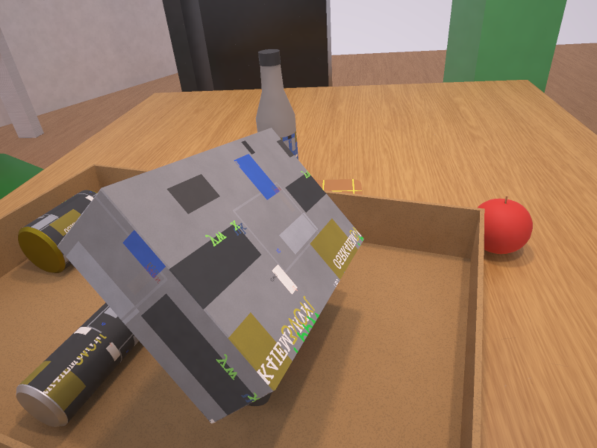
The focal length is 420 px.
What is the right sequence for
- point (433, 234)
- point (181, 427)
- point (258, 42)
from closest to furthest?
1. point (181, 427)
2. point (433, 234)
3. point (258, 42)

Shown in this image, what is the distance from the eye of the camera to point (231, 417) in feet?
1.222

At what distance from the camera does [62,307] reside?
0.511m

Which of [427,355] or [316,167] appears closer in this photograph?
[427,355]

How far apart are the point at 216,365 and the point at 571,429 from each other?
0.989 ft

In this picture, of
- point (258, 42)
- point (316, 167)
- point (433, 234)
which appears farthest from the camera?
point (258, 42)

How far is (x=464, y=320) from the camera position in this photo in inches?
17.66

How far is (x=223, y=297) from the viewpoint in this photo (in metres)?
0.254

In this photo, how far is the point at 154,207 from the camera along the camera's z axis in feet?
0.838

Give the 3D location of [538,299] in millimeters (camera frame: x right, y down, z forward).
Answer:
(269, 85, 471)

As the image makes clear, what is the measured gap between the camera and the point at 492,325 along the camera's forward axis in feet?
1.459

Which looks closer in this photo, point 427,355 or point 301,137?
point 427,355

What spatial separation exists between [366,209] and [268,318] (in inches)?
12.24

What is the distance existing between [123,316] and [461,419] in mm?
285

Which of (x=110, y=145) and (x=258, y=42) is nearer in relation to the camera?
(x=110, y=145)

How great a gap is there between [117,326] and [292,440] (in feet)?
0.659

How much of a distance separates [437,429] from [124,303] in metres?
0.270

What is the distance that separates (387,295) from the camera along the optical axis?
489 millimetres

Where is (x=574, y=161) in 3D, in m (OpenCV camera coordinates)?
(0.491, -0.111, 0.747)

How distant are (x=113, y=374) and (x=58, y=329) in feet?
0.360

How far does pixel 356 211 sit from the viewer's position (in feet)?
1.832

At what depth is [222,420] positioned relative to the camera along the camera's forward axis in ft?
1.218

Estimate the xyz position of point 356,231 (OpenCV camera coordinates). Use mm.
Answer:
(60, 8, 438)
